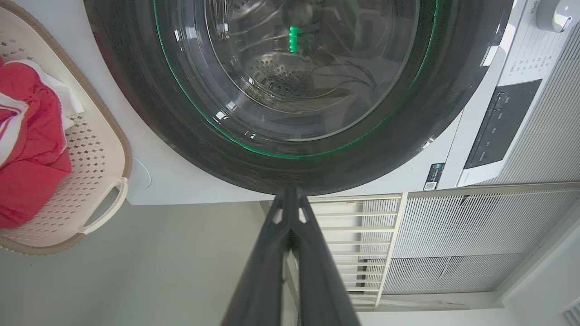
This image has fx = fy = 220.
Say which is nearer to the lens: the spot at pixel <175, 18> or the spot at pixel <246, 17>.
The spot at pixel <175, 18>.
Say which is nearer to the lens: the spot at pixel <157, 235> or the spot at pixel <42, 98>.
The spot at pixel <42, 98>.
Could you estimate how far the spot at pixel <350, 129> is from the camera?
About 34.2 centimetres.
